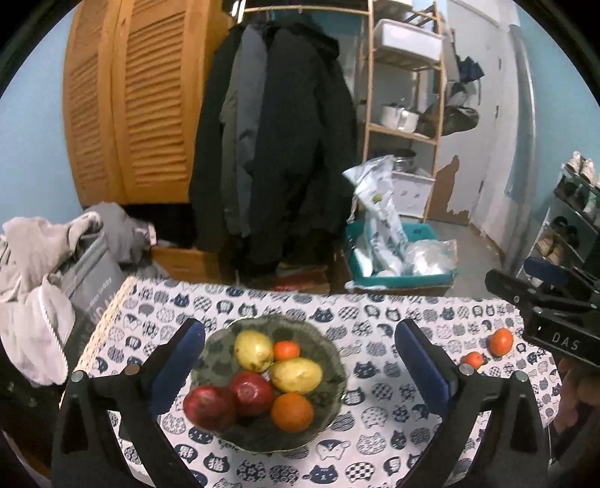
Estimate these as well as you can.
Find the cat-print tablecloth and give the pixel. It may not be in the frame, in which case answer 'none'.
[375, 312]
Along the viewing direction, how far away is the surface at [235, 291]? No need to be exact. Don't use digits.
nineteen inches
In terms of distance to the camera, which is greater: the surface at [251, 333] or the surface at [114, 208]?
the surface at [114, 208]
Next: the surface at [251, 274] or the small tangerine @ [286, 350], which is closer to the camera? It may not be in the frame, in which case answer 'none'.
the small tangerine @ [286, 350]
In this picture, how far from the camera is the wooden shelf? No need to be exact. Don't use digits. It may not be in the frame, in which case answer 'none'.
twenty-seven inches
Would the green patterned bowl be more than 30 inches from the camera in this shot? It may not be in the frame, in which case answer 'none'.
no
